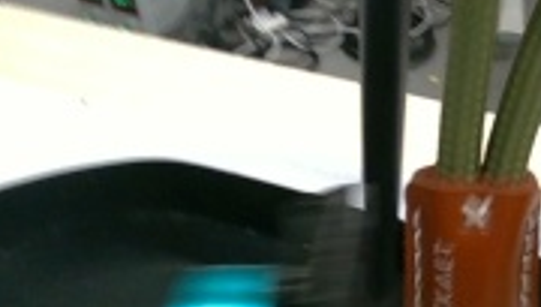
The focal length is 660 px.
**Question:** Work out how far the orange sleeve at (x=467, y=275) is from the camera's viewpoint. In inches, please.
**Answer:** Roughly 3.5 inches

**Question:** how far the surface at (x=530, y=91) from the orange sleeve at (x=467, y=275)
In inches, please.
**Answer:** Roughly 1.1 inches

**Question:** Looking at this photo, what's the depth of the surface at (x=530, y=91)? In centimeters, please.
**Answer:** Roughly 8.5 centimeters

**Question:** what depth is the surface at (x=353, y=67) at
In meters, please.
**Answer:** Roughly 1.519 meters

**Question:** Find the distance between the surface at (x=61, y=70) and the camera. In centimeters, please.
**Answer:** Roughly 39.3 centimeters

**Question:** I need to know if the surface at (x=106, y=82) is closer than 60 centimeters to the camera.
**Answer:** Yes

